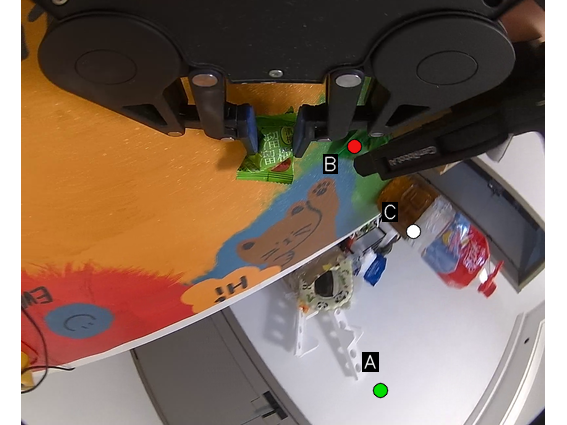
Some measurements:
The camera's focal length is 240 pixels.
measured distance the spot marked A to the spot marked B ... 180.2 cm
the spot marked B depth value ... 23.7 cm
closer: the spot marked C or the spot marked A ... the spot marked C
